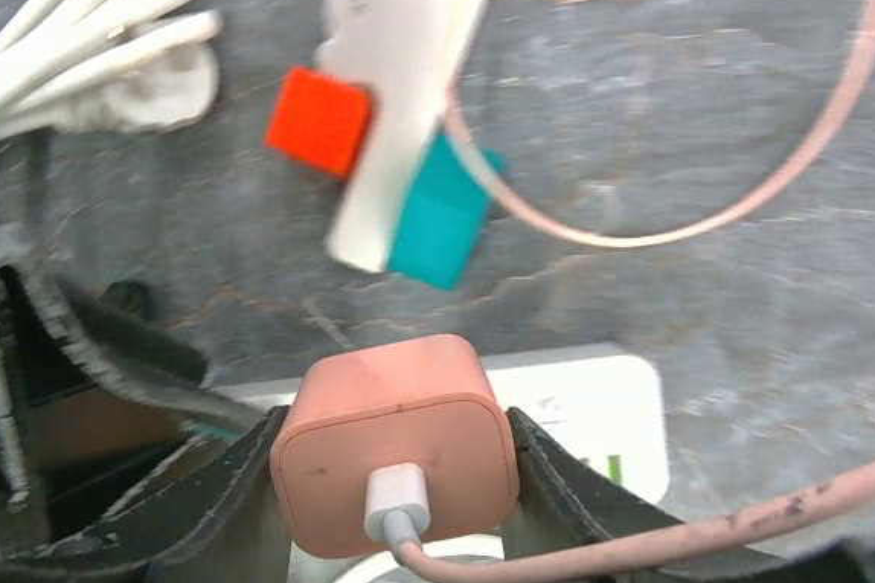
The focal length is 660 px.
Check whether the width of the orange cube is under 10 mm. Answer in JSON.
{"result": false}
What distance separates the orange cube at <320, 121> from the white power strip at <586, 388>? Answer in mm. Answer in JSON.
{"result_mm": 115}
